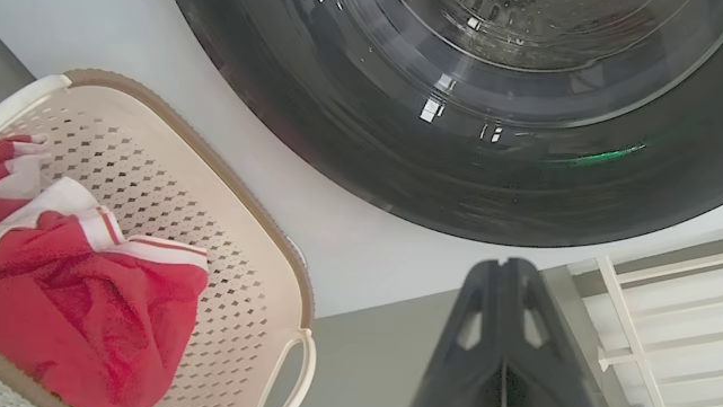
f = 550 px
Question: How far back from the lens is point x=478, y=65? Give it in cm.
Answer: It's roughly 45 cm from the lens.

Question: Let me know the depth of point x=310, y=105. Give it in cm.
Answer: 44 cm.

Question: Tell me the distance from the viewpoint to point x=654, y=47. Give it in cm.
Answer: It's about 38 cm away.

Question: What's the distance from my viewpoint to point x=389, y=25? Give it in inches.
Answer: Its depth is about 17 in.

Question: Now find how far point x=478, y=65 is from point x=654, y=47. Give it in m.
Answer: Best guess: 0.14 m.

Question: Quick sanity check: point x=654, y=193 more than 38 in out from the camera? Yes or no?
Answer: No.

